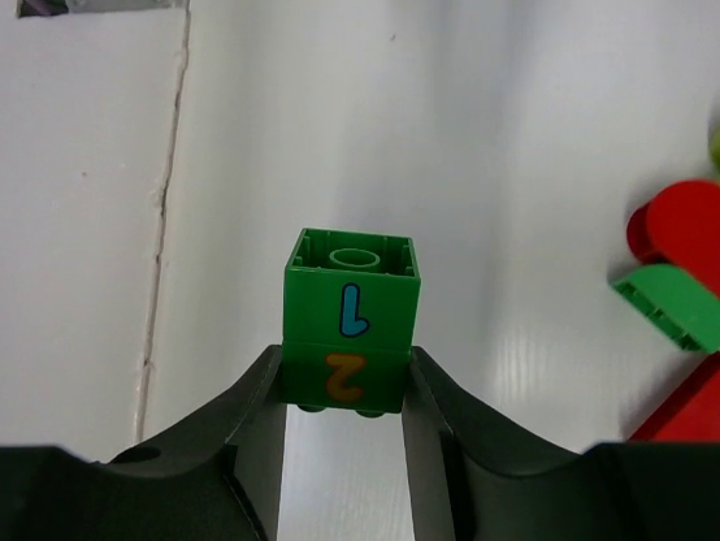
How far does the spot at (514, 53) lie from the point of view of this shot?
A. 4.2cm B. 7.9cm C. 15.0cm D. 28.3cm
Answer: D
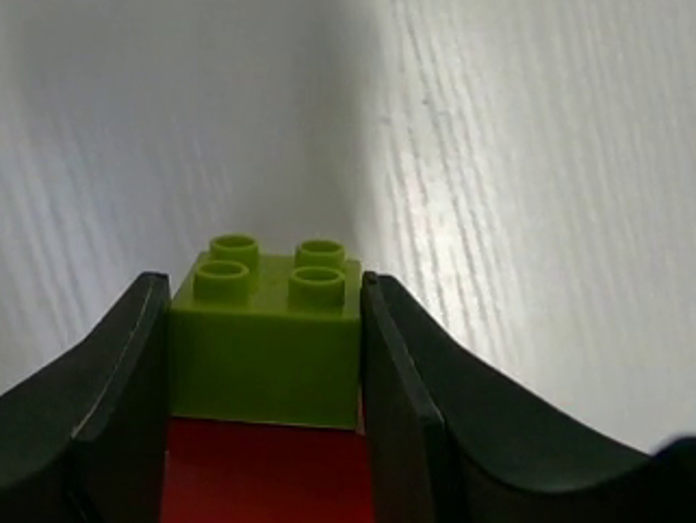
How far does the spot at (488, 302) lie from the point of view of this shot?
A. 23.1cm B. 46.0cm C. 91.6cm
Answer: A
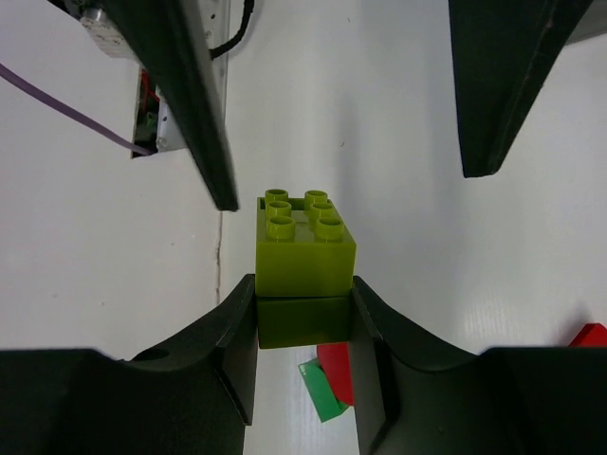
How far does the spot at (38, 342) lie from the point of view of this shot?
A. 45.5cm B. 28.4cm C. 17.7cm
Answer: A
